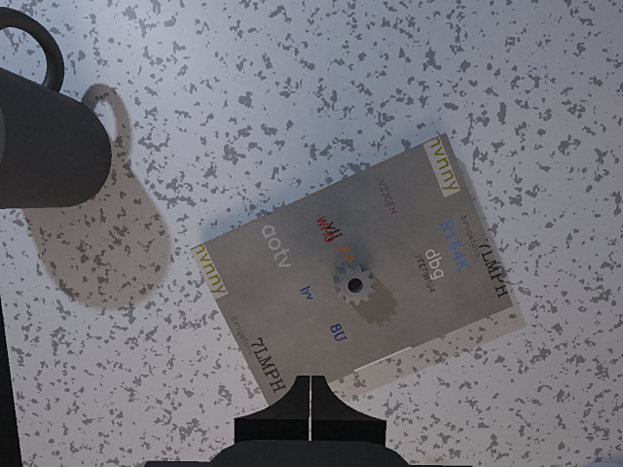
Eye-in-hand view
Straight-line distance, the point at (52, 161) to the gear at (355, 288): 22.0 centimeters.
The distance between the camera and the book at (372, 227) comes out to 21.7 centimeters.
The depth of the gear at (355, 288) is 21.0 centimeters.
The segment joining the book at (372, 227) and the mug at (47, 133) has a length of 22.2 centimeters.
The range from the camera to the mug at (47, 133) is 17.8 centimeters.
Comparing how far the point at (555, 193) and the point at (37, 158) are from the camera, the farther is the point at (555, 193).
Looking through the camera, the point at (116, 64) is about 22.8 centimeters away.
